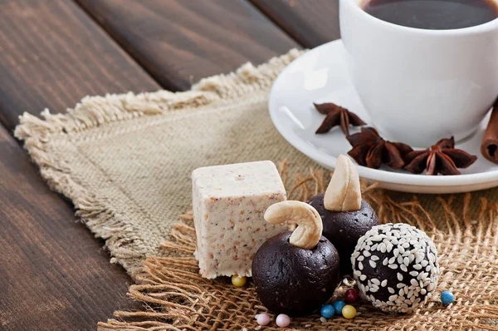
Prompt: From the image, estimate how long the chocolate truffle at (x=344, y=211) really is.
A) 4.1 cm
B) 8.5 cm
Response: A) 4.1 cm

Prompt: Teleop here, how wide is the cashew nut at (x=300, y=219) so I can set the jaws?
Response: 1.4 cm

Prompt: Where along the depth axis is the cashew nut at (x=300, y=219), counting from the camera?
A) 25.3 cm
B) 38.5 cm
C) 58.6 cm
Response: B) 38.5 cm

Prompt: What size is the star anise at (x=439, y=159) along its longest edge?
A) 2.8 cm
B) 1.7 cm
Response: A) 2.8 cm

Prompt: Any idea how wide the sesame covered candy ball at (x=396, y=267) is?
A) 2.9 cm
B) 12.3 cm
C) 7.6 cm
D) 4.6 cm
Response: A) 2.9 cm

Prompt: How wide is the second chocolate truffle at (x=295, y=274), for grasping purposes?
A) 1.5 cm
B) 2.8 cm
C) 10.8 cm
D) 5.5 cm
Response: B) 2.8 cm

